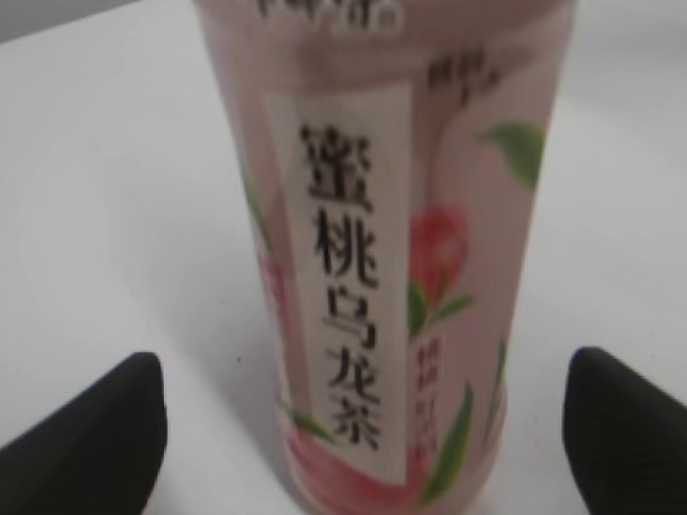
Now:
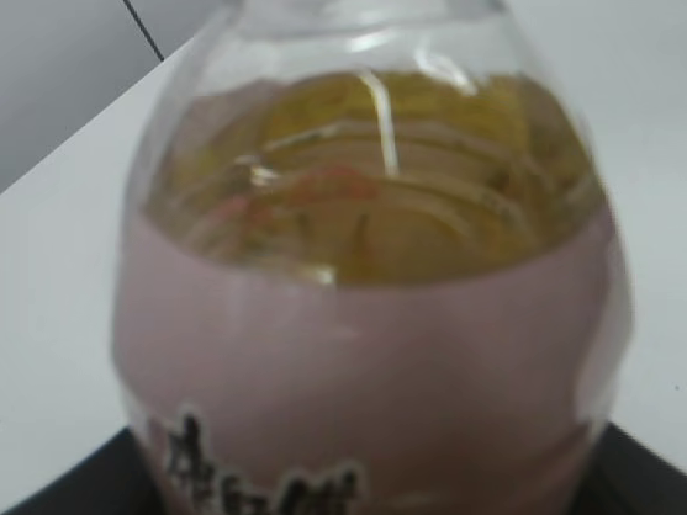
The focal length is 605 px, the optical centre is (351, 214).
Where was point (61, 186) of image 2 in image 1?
[108, 44]
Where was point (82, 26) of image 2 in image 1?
out of view
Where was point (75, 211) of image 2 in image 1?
[115, 65]
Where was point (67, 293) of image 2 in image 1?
[85, 123]
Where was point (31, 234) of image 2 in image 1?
[66, 71]
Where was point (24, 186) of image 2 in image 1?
[72, 35]
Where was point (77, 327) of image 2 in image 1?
[85, 150]
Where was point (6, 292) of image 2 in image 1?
[26, 107]
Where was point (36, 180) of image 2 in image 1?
[86, 33]
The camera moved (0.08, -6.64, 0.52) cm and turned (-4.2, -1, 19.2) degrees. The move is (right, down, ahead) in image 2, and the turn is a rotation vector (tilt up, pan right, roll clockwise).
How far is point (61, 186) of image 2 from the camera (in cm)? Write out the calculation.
Match in image 1: (108, 44)
Lens distortion: small
Corrected for the turn = (108, 44) rotated by (4.2, 1, -19.2) degrees = (66, 87)
Disparity in y = 87 - 186 = -99 px
Pixels from centre = 87 - 214 = -127 px
Depth = (focal length * move down - pixels from centre * move ahead) / disparity = (605 * (-6.64) - (-127) * 0.52) / (-99) = (-4017.2 - (-66.04)) / (-99) = -3951.16 / (-99) = 39.9 cm
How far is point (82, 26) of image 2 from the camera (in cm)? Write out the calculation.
Match in image 1: out of view, so can't triangulate
Estimated depth: about 51.6 cm
